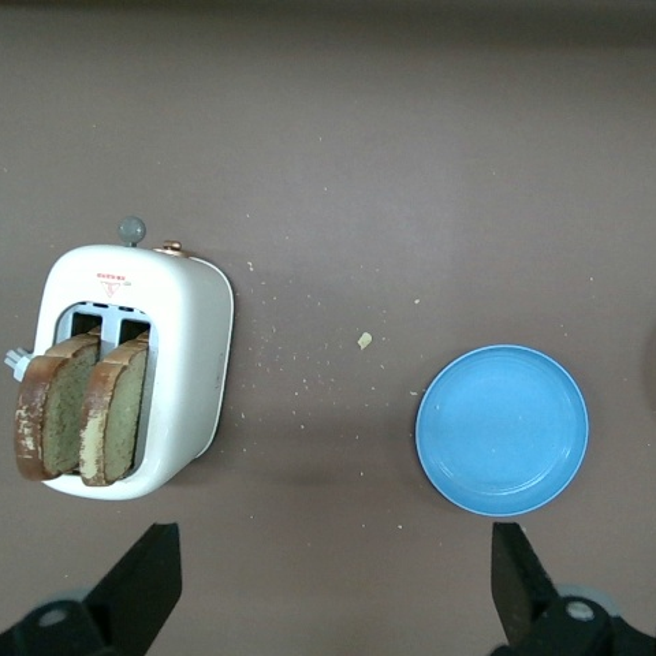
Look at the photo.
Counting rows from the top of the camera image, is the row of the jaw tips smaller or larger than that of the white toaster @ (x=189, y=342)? The row number is larger for the jaw tips.
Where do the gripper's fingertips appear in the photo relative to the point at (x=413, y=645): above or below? In the photo, the gripper's fingertips are above the point at (x=413, y=645).
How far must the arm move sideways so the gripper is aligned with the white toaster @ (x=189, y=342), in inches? Close to 5.9 in left.
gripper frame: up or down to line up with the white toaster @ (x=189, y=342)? The gripper should go up.
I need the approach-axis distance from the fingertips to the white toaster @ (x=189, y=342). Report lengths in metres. The white toaster @ (x=189, y=342) is 0.304 m ahead.
